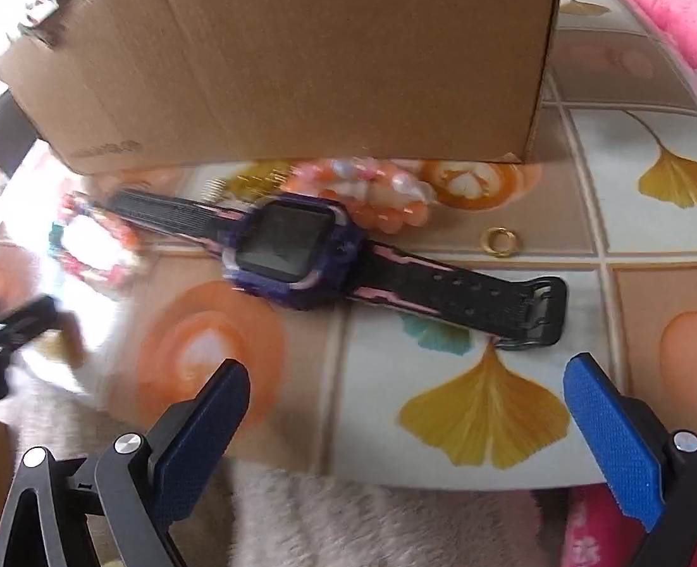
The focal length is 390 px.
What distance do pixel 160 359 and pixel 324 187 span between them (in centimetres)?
10.1

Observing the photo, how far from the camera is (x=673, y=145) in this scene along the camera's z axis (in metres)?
0.136

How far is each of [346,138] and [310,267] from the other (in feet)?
0.225

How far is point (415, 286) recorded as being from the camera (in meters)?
0.128

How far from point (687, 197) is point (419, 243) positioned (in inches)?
5.04

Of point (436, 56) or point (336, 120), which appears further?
point (336, 120)

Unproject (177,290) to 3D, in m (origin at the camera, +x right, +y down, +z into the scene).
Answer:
(-0.075, 0.004, 0.158)

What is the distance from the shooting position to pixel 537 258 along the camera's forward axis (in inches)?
5.20

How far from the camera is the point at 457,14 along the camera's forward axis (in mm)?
100

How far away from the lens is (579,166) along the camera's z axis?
0.484 feet

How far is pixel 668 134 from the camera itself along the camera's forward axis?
140mm

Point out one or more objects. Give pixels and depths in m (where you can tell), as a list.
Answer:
- pale orange bead bracelet (370,185)
- gold ring (500,241)
- purple smartwatch (295,248): 0.135 m

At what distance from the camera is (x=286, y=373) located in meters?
0.131

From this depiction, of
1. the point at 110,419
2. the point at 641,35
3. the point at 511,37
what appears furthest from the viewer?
the point at 641,35

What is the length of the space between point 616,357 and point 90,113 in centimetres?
27.3

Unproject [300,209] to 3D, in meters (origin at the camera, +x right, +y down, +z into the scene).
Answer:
(-0.018, -0.028, 0.143)

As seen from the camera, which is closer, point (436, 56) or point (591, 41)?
point (436, 56)

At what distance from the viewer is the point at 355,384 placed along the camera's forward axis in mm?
125
